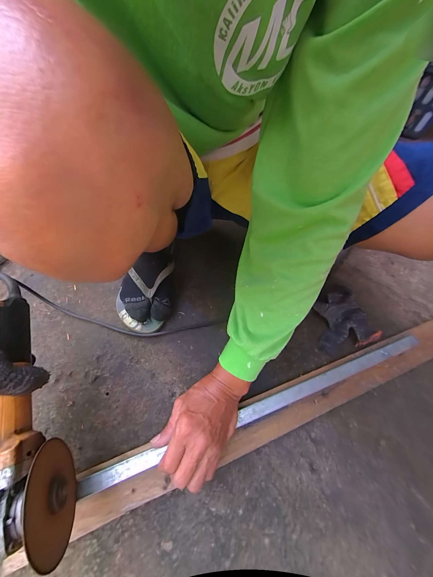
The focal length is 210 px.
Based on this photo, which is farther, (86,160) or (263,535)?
(263,535)

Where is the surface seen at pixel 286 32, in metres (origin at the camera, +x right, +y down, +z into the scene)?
(0.050, -0.184, 0.149)

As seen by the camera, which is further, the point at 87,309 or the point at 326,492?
the point at 87,309

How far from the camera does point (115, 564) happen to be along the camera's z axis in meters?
0.247

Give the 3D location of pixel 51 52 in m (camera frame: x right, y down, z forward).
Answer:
(-0.051, -0.073, 0.064)

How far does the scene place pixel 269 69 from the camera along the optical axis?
169 millimetres

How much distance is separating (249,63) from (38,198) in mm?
190

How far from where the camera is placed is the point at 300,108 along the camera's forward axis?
17.8cm

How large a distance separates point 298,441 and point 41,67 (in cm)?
44.0

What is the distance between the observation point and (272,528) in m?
0.269

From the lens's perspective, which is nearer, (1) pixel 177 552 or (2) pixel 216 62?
(2) pixel 216 62

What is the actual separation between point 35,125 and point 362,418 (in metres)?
0.489

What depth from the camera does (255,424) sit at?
12.47 inches

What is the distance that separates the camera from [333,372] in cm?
35.2

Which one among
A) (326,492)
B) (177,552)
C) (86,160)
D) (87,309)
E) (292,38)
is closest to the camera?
(86,160)

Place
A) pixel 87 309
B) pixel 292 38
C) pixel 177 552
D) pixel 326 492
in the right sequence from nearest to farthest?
1. pixel 292 38
2. pixel 177 552
3. pixel 326 492
4. pixel 87 309

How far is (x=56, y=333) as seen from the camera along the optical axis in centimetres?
39.3

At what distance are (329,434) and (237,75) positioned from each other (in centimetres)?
46.6

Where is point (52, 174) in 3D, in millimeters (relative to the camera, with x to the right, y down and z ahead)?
(-59, -41, 74)

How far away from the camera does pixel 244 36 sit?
0.471ft

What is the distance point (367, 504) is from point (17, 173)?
1.598ft

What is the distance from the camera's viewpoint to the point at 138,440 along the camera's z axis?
0.313 m

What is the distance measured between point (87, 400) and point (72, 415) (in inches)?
1.03
